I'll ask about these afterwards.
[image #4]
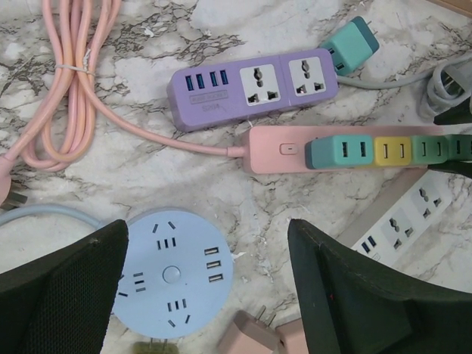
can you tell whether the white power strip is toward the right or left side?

right

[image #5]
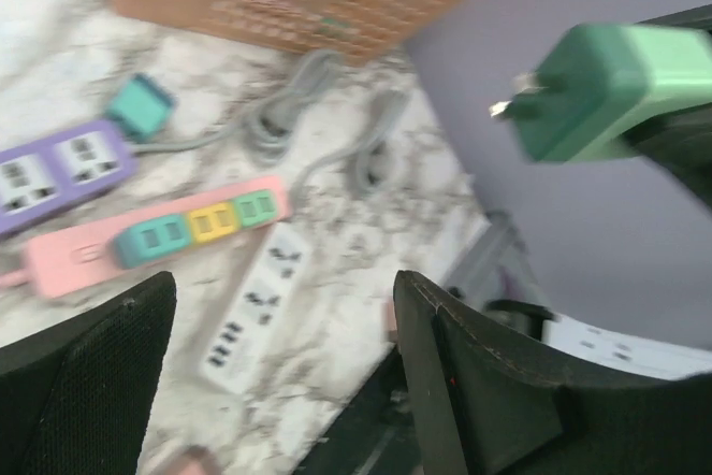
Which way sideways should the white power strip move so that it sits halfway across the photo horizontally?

right

